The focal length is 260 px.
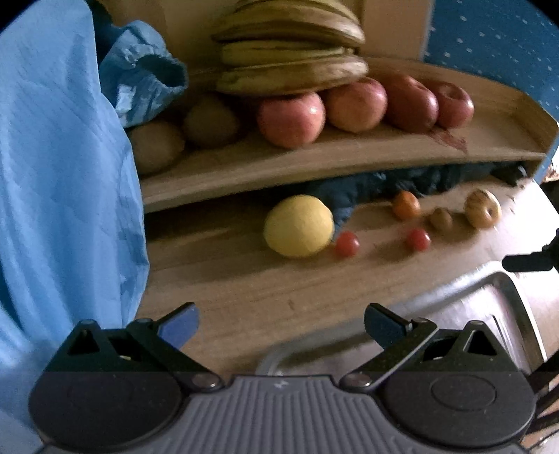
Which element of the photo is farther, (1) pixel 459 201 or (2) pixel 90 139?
(1) pixel 459 201

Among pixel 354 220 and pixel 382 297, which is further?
pixel 354 220

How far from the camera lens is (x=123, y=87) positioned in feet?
0.518

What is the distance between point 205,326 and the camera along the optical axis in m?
0.207

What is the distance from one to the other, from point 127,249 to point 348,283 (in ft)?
0.672

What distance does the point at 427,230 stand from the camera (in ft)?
0.832

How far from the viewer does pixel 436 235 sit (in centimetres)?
25.0

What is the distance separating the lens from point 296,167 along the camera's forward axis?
0.217m

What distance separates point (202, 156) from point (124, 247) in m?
0.111

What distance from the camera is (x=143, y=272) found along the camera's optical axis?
8.81 inches

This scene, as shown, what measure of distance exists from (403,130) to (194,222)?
252 mm

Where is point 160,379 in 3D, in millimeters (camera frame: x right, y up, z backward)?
(-32, -37, -57)

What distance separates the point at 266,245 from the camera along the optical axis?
0.816 feet

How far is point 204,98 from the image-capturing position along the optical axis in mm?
202

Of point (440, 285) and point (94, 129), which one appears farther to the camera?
point (440, 285)

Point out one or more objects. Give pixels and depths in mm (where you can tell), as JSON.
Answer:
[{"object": "raised wooden shelf", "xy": [314, 164], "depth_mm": 218}, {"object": "light blue plastic sheet", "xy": [59, 157]}]

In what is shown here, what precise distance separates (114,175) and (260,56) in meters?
0.147

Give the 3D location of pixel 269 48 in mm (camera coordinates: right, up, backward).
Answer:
(-11, 159, -169)
